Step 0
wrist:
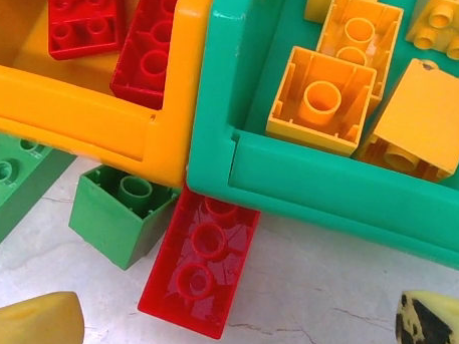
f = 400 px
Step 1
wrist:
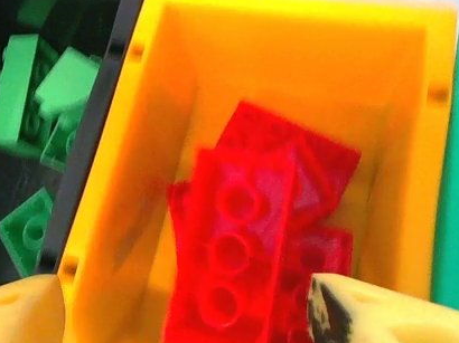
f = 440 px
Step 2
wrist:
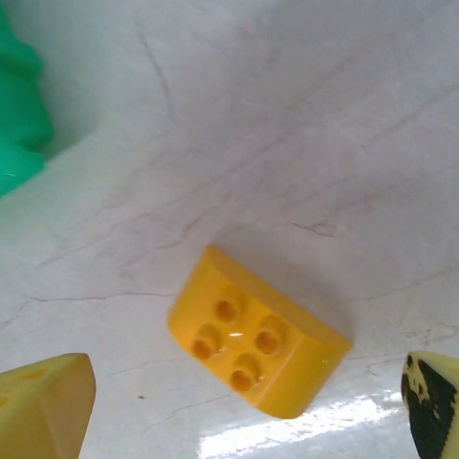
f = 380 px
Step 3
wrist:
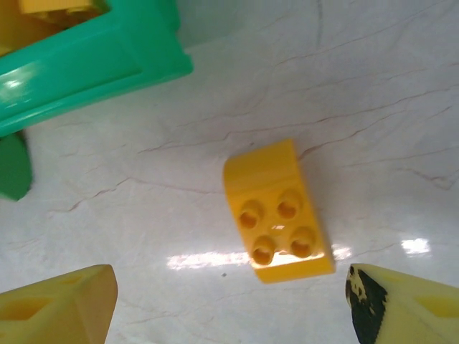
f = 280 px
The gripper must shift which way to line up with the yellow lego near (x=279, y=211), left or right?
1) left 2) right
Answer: 2)
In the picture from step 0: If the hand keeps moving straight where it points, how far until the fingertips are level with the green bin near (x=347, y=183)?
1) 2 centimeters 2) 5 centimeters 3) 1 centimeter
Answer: 2)
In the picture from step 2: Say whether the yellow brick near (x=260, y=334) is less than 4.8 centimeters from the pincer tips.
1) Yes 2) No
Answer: 1)
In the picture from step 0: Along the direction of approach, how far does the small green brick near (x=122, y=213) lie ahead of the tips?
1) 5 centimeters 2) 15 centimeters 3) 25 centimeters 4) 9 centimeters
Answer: 1)
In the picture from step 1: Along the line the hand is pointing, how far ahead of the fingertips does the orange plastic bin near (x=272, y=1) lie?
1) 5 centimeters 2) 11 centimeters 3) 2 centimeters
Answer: 2)
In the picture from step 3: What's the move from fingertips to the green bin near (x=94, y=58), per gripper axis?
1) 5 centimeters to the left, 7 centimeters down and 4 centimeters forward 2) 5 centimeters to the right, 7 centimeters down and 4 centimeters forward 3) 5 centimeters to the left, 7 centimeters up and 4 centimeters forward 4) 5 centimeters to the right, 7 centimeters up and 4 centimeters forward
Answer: 3)
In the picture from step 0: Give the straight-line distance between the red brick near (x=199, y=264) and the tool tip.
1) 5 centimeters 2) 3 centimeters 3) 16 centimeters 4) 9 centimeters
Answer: 1)
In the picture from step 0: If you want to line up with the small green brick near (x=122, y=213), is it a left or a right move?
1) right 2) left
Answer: 2)
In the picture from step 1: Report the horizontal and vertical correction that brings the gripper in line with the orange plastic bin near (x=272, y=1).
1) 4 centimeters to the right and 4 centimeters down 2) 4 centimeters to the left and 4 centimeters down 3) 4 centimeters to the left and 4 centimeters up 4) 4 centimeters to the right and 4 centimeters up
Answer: 4)
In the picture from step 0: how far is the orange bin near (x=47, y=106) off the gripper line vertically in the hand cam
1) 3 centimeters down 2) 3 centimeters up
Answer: 2)
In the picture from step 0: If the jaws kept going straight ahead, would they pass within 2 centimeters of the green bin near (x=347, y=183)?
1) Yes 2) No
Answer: 2)
